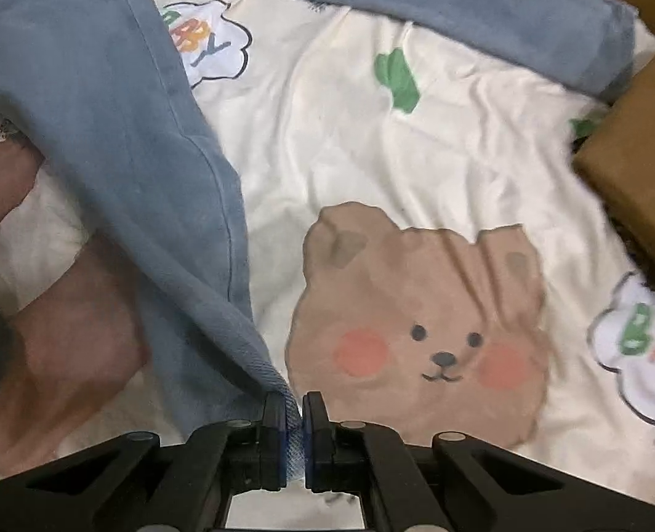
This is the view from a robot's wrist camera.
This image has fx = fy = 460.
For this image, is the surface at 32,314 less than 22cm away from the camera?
no

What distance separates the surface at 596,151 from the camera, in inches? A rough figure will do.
13in

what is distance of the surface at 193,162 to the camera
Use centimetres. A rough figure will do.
34cm

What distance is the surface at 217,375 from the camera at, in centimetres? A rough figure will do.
29cm

